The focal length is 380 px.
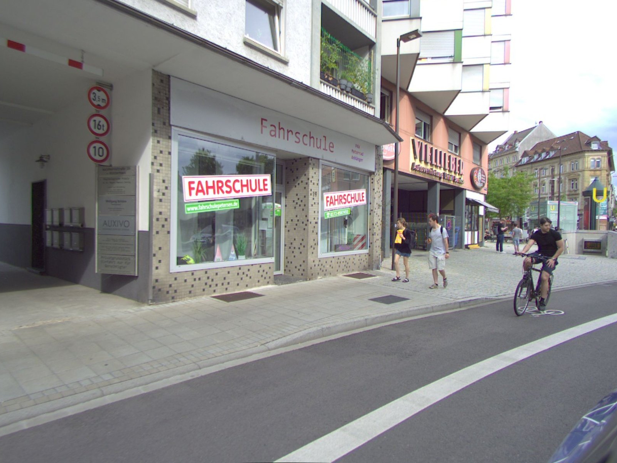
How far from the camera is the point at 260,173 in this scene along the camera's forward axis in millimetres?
8202

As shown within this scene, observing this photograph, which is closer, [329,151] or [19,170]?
[329,151]

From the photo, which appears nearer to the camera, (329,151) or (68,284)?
(68,284)

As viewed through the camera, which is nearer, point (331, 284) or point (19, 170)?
point (331, 284)

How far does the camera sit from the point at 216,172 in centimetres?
820

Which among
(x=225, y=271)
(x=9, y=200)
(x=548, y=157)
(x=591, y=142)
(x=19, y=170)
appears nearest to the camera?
(x=225, y=271)

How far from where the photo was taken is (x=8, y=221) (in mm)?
11455

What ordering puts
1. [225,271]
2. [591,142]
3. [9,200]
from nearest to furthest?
1. [225,271]
2. [9,200]
3. [591,142]

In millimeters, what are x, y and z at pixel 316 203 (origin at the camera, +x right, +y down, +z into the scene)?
(196, -678, 9615)

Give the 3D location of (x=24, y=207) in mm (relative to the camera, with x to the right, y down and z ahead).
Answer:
(-8066, -656, 10440)

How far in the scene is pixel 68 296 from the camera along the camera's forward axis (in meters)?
6.61

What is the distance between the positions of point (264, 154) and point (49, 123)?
5.50 m

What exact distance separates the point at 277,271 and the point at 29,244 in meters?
7.01

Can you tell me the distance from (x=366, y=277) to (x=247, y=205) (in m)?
3.75

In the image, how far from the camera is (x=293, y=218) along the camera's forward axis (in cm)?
971

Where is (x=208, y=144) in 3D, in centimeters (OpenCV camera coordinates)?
(-211, -177, 794)

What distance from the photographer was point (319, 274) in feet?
32.1

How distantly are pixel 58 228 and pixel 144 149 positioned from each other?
14.0 ft

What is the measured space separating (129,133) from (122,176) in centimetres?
81

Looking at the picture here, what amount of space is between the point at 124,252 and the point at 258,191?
2.96 metres

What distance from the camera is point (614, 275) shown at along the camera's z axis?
1410 centimetres

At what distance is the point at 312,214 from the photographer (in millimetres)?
9472

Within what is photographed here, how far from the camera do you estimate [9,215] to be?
11.5 metres
